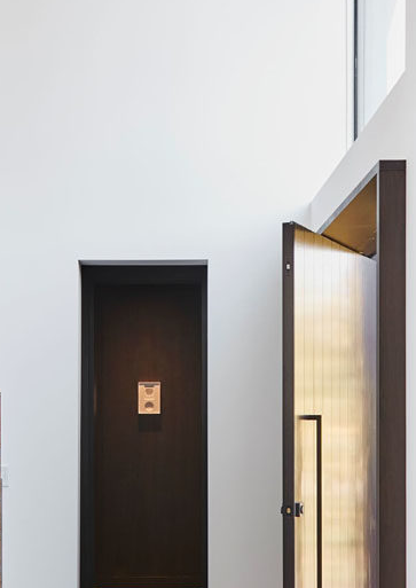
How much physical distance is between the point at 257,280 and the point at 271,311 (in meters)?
0.17

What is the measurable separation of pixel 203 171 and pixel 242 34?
2.37ft

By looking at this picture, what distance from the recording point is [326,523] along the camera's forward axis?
422 cm

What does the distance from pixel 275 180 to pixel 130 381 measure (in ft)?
6.28

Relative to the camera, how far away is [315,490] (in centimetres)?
416

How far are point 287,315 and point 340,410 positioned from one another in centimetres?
72

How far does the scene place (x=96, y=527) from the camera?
6.58m

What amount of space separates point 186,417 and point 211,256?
1664 mm

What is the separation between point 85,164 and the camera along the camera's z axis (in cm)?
528

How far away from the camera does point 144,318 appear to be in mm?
6624

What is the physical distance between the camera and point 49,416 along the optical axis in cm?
515

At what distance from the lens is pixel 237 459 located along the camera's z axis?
5184mm

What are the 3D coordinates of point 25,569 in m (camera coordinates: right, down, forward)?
(-0.89, 1.35, 5.07)

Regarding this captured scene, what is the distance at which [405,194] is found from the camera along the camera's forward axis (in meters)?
3.17

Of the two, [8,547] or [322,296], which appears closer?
[322,296]

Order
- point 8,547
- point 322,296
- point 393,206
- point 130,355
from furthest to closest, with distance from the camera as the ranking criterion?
point 130,355
point 8,547
point 322,296
point 393,206

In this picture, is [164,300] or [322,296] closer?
[322,296]

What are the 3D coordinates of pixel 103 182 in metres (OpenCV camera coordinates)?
(-0.53, -0.56, 5.27)

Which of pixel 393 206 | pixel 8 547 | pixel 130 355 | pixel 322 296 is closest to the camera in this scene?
pixel 393 206

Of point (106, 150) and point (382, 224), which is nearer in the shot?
point (382, 224)

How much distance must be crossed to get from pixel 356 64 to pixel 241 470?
209 centimetres

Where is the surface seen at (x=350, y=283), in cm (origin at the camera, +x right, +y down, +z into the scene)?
(63, -4, 462)

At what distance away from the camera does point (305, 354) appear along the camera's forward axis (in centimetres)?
404
